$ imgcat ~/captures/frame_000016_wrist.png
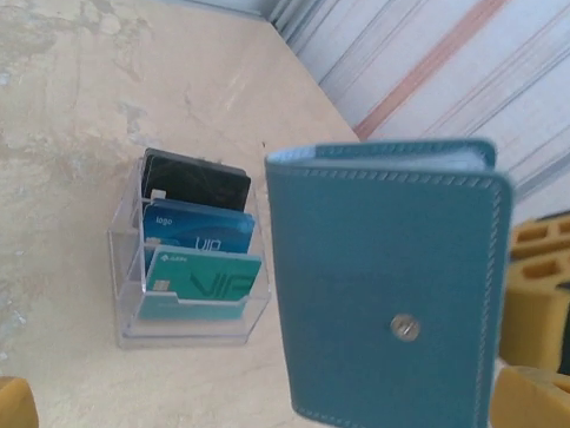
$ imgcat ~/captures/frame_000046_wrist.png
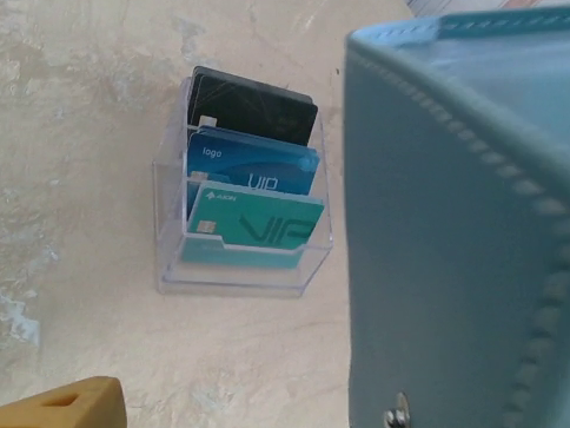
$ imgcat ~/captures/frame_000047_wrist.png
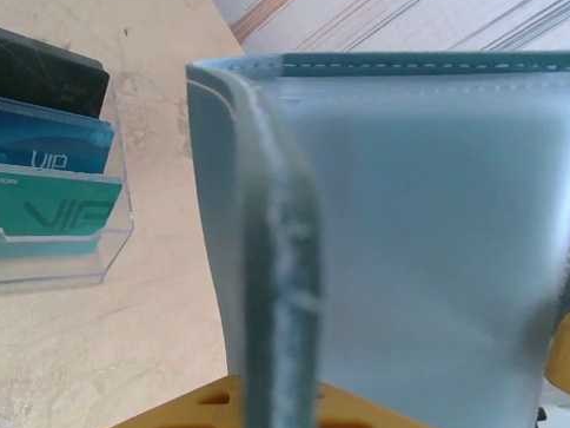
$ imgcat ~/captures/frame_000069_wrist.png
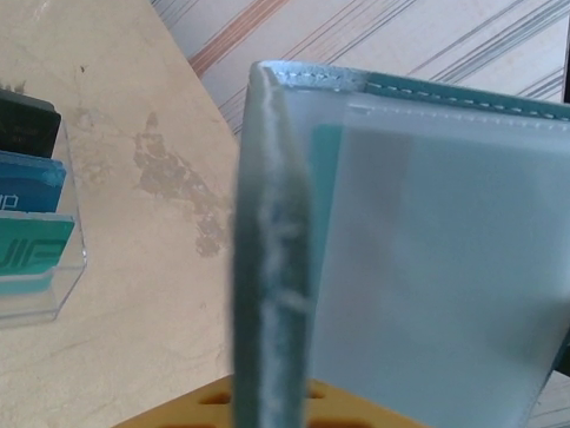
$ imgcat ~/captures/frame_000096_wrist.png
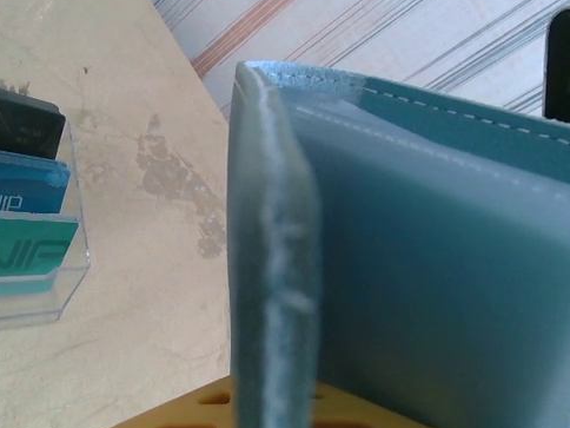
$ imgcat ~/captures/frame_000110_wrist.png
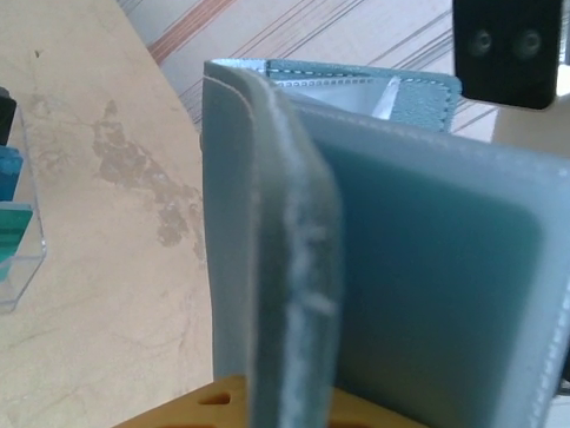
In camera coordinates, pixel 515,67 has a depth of 15.9 cm.
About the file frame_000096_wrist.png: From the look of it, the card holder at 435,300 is 6.4 cm from the camera.
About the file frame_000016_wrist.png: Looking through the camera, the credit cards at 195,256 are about 31.6 cm away.
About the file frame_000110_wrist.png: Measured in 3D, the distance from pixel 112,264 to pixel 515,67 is 32.4 cm.
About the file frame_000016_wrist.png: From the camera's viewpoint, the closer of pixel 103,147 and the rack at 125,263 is the rack at 125,263.
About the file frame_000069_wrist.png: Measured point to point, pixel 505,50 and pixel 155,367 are 54.3 cm apart.
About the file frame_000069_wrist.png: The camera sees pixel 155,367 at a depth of 33.9 cm.
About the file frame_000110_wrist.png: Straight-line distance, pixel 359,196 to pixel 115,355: 31.9 cm.
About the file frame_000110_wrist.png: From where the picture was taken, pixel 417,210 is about 6.7 cm away.
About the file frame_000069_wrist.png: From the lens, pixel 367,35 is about 62.5 cm away.
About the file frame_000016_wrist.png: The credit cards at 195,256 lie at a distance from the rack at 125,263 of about 6.0 cm.
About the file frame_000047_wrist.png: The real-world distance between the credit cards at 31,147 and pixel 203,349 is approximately 18.6 cm.
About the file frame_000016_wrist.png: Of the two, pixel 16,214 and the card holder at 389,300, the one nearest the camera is the card holder at 389,300.
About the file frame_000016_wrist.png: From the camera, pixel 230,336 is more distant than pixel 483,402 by 21.3 cm.
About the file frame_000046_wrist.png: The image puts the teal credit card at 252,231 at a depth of 29.2 cm.
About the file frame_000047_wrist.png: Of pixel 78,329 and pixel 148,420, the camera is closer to pixel 148,420.
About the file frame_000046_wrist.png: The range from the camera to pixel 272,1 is 48.3 cm.
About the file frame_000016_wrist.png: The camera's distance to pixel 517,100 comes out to 64.2 cm.
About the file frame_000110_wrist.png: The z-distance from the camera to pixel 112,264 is 37.7 cm.
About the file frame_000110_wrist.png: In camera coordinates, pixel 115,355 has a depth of 33.6 cm.
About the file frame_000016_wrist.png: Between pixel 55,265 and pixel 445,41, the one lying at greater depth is pixel 445,41.
